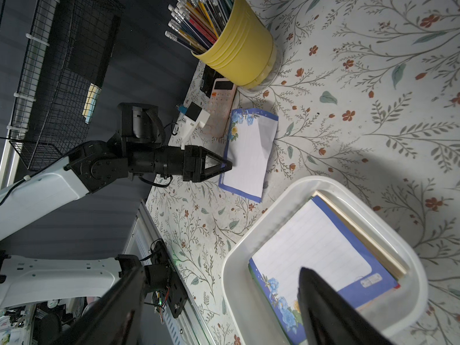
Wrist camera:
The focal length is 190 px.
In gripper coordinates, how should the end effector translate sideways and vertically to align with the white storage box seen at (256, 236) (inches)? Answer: right by 2.1 inches; down by 5.7 inches
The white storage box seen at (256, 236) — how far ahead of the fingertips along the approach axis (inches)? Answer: 6.9 inches
